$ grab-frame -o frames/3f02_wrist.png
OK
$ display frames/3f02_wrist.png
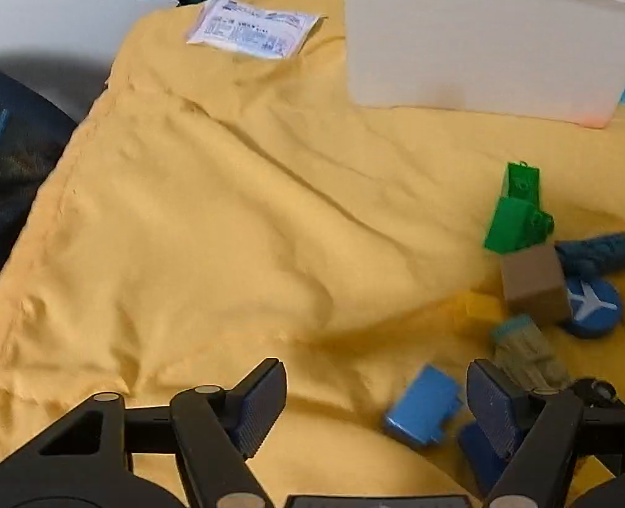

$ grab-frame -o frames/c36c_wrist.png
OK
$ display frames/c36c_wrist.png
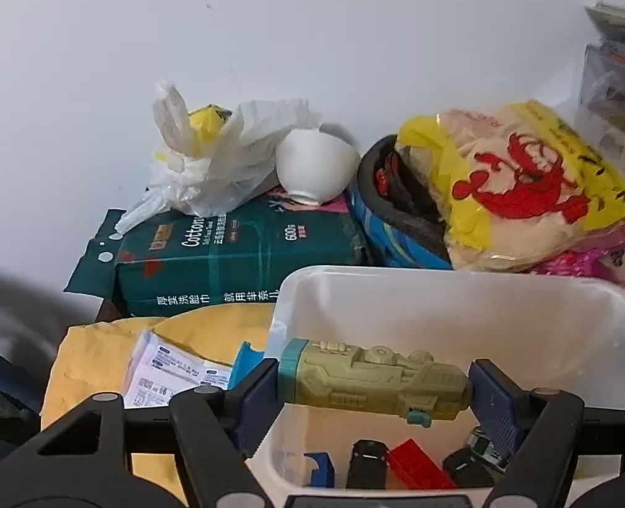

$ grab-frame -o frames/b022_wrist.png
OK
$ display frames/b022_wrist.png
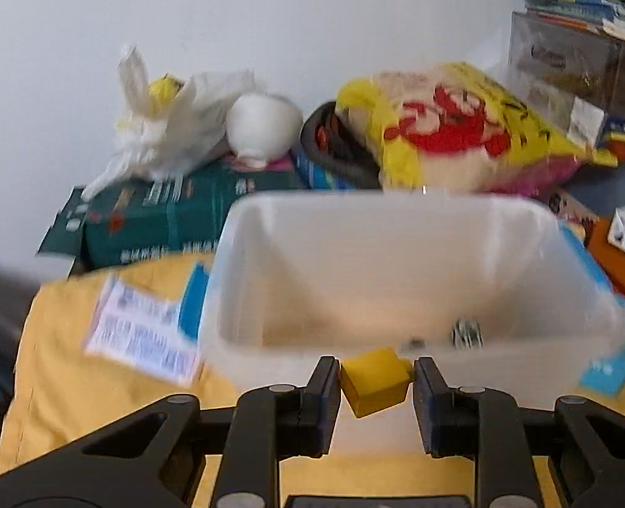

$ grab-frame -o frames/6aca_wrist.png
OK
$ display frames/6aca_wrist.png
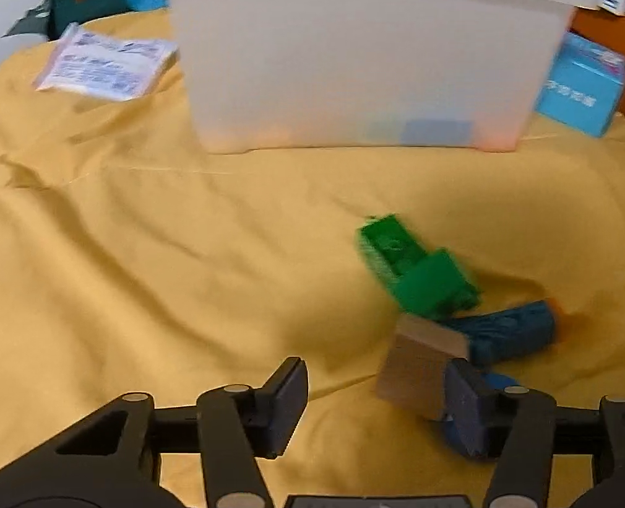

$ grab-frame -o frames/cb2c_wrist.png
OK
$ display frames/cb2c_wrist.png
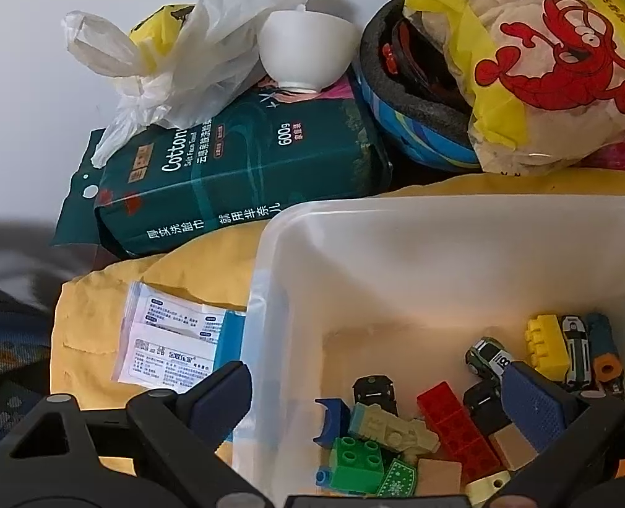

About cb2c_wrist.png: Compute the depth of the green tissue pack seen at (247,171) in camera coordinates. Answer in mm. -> 388 millimetres
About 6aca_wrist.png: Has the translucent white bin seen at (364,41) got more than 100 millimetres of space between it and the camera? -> Yep
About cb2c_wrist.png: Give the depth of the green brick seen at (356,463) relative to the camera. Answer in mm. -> 273 millimetres
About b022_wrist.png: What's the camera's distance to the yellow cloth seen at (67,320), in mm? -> 412 millimetres
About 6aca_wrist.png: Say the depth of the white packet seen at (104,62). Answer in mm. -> 362 millimetres
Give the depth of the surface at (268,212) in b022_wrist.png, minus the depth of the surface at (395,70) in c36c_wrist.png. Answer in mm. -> -176 millimetres
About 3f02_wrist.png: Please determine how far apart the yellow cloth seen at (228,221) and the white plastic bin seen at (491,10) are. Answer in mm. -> 234 millimetres
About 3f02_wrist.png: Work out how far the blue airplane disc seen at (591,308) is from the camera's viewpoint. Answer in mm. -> 210 millimetres
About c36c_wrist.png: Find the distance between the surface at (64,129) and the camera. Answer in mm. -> 567 millimetres
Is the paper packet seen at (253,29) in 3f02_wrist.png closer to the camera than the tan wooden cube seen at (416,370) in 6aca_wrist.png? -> Nope
